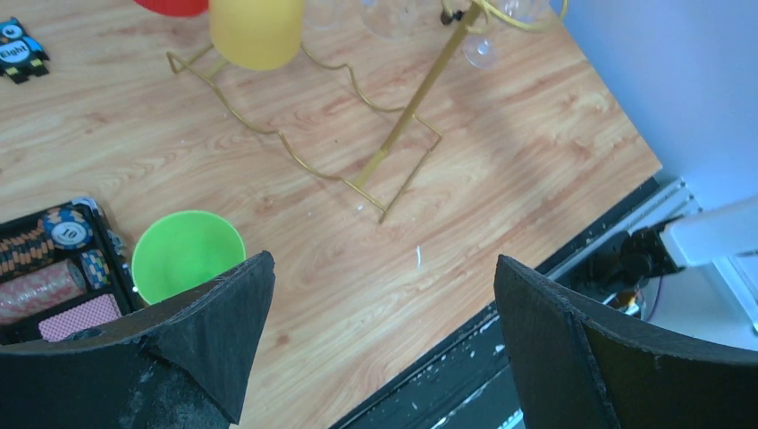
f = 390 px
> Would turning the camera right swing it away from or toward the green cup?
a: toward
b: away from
b: away from
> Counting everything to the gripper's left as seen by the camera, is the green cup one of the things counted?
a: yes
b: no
a: yes
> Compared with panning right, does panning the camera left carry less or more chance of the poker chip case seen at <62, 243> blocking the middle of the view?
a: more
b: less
a: more
